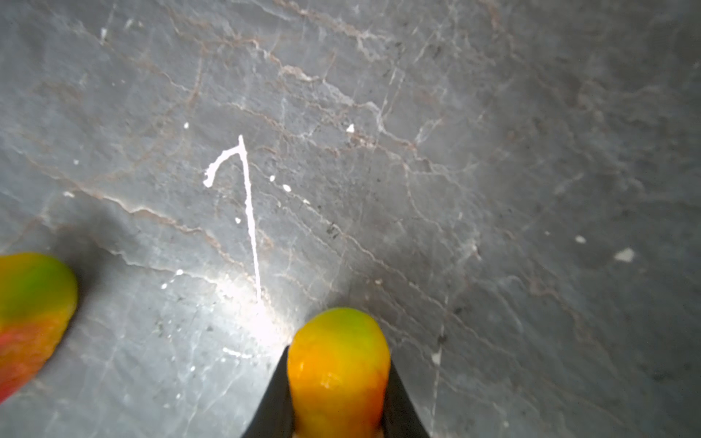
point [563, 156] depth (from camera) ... 3 inches
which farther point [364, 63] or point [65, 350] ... point [65, 350]
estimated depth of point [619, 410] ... 4 inches
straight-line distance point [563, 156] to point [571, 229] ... 1 inch
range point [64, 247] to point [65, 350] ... 2 inches
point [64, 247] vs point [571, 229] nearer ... point [571, 229]
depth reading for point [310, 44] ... 4 inches
